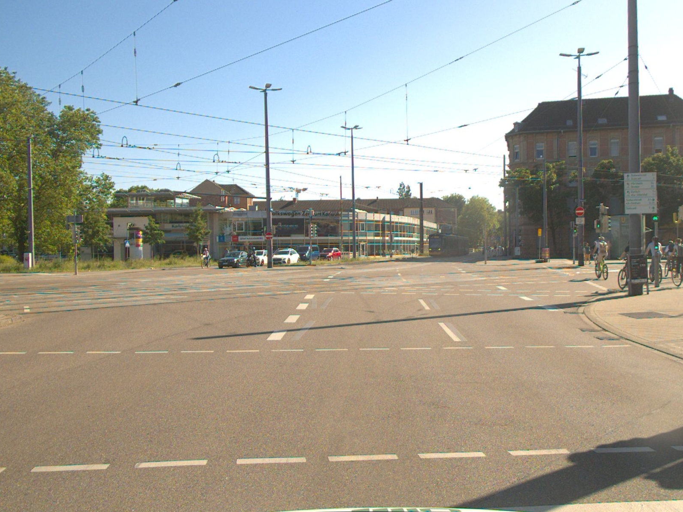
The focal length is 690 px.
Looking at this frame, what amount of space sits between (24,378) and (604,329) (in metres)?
10.7

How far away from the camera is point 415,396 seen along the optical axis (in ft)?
24.0

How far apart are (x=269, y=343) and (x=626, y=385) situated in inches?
235

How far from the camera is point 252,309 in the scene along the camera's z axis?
17691 mm

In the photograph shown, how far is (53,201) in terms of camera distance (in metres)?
76.9

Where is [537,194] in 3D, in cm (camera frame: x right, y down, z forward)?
(2219, -665, 7725)

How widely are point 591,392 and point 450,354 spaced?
3.15 m

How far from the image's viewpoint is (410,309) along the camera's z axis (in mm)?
17812

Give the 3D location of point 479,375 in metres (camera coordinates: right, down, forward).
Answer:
(1.74, 1.44, 8.64)

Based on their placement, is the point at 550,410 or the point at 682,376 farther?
the point at 682,376

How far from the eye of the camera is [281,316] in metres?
16.3

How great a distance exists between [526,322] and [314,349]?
597 centimetres

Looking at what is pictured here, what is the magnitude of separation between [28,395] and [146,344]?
4114mm

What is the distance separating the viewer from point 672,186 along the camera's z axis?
74.5 meters

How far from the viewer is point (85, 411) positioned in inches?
269

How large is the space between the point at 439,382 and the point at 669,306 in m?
11.1

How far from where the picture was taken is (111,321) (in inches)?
594

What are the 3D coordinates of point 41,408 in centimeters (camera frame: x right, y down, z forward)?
(-294, 143, 690)

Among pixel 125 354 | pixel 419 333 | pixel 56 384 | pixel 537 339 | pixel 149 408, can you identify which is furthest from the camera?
pixel 419 333

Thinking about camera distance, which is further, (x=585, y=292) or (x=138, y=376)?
(x=585, y=292)

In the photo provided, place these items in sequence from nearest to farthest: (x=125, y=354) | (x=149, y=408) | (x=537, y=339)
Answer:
(x=149, y=408)
(x=125, y=354)
(x=537, y=339)

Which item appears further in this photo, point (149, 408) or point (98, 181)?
point (98, 181)

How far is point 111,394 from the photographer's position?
24.8ft
